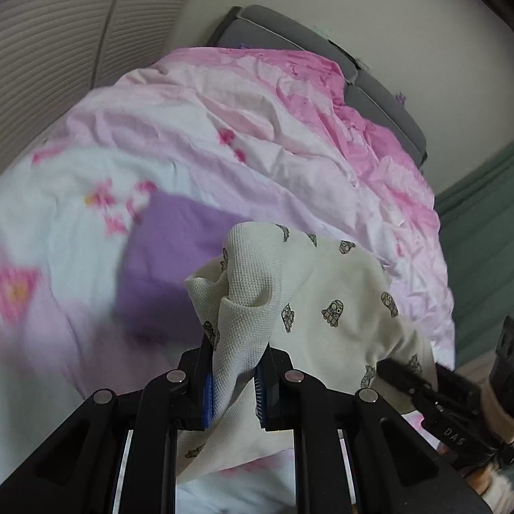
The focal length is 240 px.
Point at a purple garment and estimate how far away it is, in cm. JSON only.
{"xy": [177, 236], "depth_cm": 28.6}
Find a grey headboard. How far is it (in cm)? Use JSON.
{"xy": [376, 108], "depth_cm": 126.0}
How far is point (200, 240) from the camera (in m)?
0.300
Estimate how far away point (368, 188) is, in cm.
67.3
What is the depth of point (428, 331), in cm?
59.8
